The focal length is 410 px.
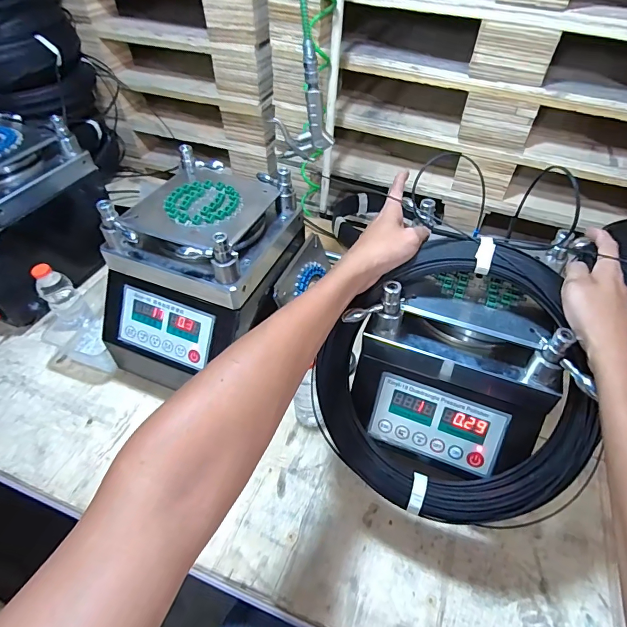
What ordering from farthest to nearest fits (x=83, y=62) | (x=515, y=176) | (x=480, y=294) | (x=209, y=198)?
1. (x=83, y=62)
2. (x=515, y=176)
3. (x=209, y=198)
4. (x=480, y=294)

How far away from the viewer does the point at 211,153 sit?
47.74 inches

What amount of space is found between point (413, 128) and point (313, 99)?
1.238 feet

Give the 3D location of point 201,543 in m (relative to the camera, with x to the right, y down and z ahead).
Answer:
(-0.065, 0.134, 0.250)

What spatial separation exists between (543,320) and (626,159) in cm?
61.8

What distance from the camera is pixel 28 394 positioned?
710mm

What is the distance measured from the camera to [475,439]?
478mm

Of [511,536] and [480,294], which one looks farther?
[511,536]

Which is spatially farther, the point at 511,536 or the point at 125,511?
the point at 511,536

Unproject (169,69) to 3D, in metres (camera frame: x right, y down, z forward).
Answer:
(-0.430, -0.737, 1.223)

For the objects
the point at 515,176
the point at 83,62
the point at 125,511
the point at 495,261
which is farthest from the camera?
the point at 83,62

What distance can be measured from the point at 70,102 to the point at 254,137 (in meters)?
0.422

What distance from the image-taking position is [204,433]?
0.846 ft

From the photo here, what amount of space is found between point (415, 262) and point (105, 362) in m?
0.573

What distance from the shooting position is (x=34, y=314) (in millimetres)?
808

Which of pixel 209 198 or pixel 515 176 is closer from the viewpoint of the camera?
pixel 209 198

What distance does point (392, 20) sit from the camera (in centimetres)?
95.2

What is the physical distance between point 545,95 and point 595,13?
13.6cm

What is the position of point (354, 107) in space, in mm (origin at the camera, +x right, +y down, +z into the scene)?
(98, -484, 929)

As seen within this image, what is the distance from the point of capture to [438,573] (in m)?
0.522

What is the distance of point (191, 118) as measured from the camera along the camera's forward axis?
1.255 meters

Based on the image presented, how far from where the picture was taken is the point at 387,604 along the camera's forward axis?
50.4 centimetres

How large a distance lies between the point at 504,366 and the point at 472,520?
169 millimetres
